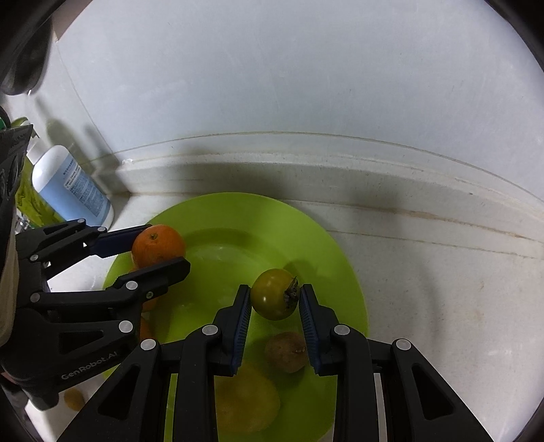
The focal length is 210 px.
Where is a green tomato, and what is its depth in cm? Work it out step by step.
Position in the image: (274, 298)
Opposite edges: (262, 317), (288, 271)
Span in pixels = sqrt((288 - 262)**2 + (317 - 271)**2) = 53 px
Real span ~ 2.9 cm
Distance = focal length * real span / span in pixels = 210 * 2.9 / 53 = 11.5 cm
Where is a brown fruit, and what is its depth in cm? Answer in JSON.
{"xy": [286, 352], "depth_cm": 10.2}
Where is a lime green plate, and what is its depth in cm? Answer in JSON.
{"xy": [326, 245], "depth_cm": 14.2}
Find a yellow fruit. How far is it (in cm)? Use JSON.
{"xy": [244, 401], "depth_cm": 7.4}
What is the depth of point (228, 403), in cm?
7.2
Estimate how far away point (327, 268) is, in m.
0.136
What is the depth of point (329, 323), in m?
0.082
